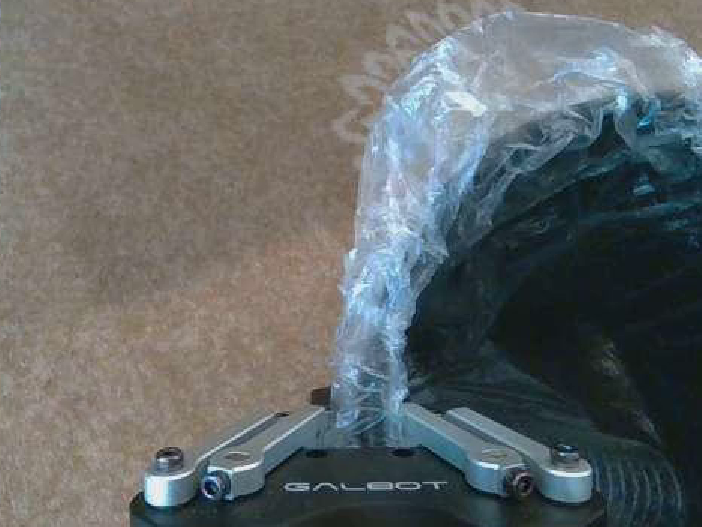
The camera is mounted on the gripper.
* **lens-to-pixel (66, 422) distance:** 39.9 cm
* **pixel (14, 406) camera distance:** 39.5 cm
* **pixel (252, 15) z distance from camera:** 61.0 cm
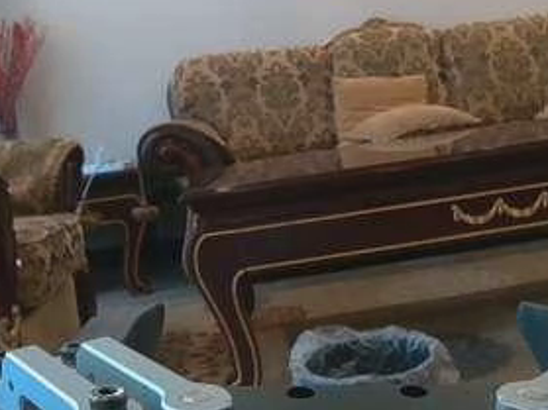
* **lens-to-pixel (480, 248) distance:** 299.7 cm
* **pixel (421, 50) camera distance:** 362.5 cm
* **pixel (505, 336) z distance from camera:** 202.8 cm
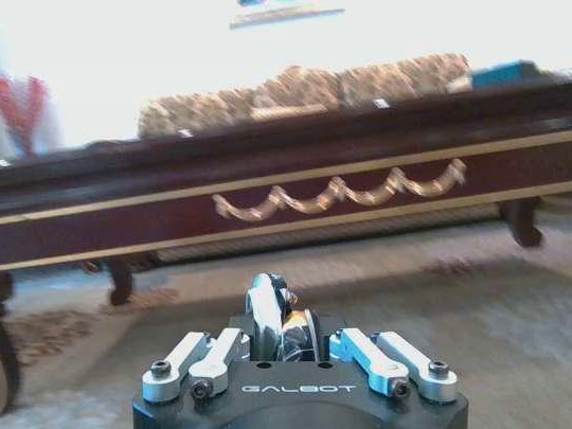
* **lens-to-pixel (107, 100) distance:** 280.4 cm
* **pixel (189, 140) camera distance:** 72.4 cm
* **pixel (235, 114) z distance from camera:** 253.6 cm
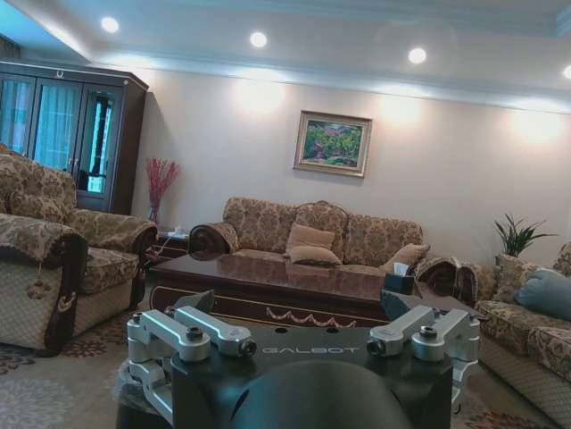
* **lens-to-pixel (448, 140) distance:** 378.9 cm
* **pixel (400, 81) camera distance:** 382.7 cm
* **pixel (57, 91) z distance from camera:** 370.4 cm
